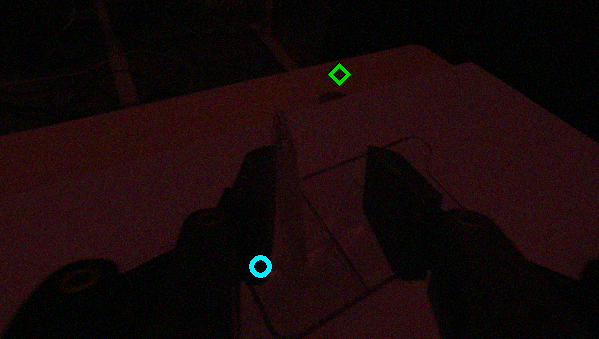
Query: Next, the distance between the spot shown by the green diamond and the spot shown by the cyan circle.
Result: 0.406 meters
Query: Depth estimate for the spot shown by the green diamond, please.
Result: 0.446 meters
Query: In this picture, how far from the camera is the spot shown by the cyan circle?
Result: 0.081 meters
